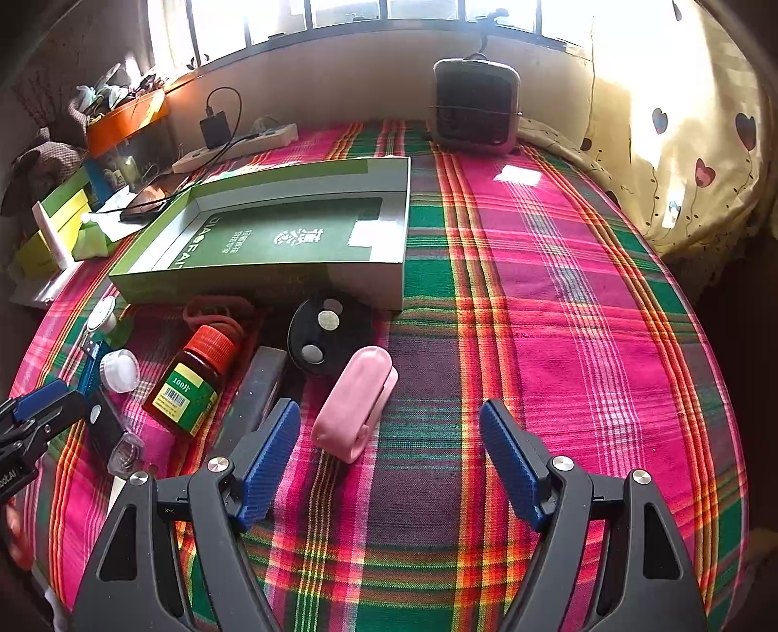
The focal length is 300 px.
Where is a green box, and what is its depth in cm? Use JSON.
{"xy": [287, 233], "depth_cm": 22.6}
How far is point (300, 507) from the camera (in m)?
0.10
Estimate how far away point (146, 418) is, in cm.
13.0
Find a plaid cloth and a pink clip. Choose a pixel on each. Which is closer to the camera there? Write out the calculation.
Plaid cloth: pixel (539, 301), depth ≈ 16.9 cm
Pink clip: pixel (346, 420), depth ≈ 11.0 cm
Comparison: 11.0 < 16.9
Closer to the camera: pink clip
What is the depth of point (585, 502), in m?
0.05
